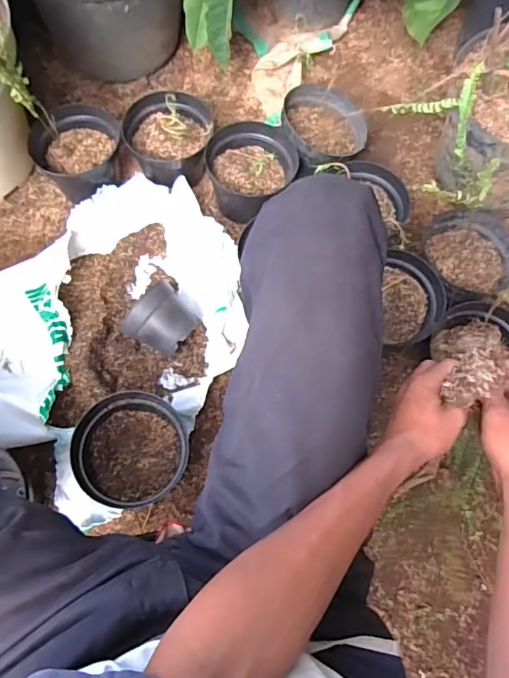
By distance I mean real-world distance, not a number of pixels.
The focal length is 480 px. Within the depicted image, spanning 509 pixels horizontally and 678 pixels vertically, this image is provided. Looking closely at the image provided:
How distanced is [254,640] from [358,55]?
1.232 metres

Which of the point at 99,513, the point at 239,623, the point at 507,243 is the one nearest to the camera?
the point at 239,623

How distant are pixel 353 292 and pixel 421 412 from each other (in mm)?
144

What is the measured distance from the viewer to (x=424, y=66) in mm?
1165

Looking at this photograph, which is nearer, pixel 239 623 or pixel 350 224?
pixel 239 623

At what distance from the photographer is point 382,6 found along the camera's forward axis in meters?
1.221

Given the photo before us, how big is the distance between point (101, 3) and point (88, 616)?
994 mm

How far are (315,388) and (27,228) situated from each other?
0.763 meters

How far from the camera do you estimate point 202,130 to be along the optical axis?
93.8 centimetres

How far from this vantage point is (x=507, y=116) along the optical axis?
0.877 meters

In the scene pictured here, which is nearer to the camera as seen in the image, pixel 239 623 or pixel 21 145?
pixel 239 623

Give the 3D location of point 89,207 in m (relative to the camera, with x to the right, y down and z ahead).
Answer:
(-0.310, -0.245, 0.889)

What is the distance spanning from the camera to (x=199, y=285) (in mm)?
908

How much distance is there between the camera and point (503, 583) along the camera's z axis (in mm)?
411

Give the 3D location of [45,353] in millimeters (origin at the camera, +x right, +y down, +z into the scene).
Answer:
(-346, 24, 771)

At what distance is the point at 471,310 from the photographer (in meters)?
0.853

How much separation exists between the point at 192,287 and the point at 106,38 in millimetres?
538

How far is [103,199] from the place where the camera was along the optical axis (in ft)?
2.952

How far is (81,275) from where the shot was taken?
2.880 ft

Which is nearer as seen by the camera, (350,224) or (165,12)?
(350,224)

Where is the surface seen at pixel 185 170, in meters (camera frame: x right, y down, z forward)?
(-0.133, -0.315, 0.907)

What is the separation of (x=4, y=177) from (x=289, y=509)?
849 mm

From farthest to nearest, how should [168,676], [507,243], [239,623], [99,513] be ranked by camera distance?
[507,243] → [99,513] → [239,623] → [168,676]
